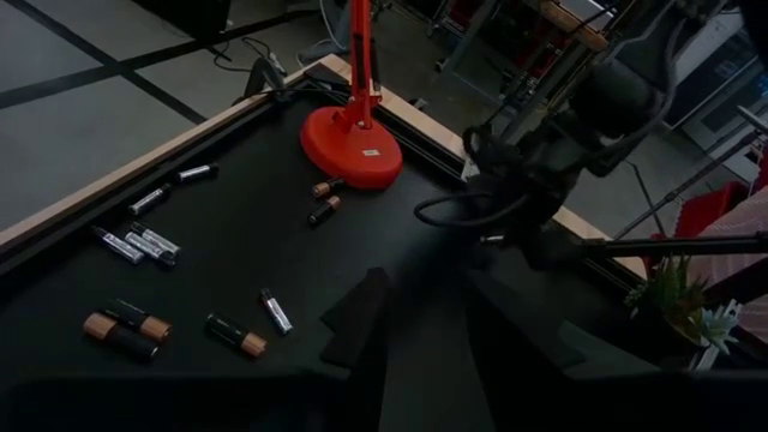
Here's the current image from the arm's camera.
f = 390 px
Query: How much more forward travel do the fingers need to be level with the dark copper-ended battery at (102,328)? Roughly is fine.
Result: Still 12 cm.
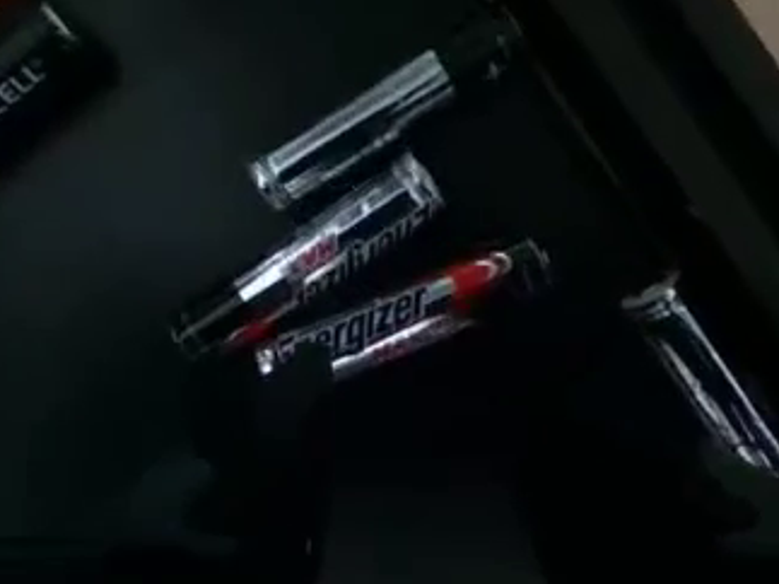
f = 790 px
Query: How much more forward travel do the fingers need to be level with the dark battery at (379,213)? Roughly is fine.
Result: Still 1 cm.
